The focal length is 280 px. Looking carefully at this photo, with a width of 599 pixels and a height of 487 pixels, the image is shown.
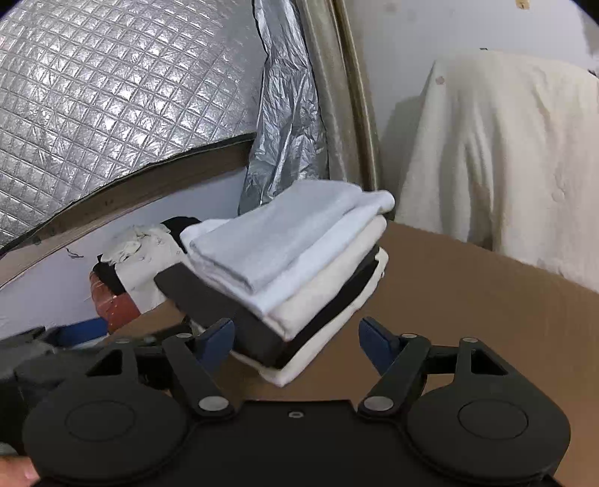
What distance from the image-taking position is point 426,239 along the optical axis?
2.552 feet

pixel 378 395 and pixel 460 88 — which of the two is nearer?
pixel 378 395

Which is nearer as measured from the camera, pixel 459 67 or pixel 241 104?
pixel 459 67

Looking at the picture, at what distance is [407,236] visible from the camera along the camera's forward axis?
2.628 ft

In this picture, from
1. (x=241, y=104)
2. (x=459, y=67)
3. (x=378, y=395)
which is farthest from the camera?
(x=241, y=104)

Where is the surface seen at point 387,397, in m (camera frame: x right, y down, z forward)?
(0.023, 0.033, 0.060)

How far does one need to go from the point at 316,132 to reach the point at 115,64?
0.89 m

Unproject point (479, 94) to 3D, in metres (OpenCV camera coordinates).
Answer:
(0.558, -0.501, 0.593)

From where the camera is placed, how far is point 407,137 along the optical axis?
3.722 feet

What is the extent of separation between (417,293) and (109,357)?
614 mm

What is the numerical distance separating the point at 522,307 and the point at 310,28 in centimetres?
132.1

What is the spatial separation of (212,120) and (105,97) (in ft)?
1.37

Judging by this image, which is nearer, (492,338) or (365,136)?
(492,338)

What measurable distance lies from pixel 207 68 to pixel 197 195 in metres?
0.55

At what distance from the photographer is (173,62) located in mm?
741

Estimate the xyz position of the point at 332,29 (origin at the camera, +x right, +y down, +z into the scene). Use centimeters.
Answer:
(18.7, -111.3, 100.1)

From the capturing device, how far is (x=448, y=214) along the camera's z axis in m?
0.84

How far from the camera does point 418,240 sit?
2.536 ft

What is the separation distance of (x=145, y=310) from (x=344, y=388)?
55.7 centimetres

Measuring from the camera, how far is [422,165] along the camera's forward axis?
0.86 m

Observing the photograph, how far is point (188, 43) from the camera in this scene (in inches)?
29.44

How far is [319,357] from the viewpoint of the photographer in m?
0.49

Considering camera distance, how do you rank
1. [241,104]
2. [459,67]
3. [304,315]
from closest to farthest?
[304,315]
[459,67]
[241,104]
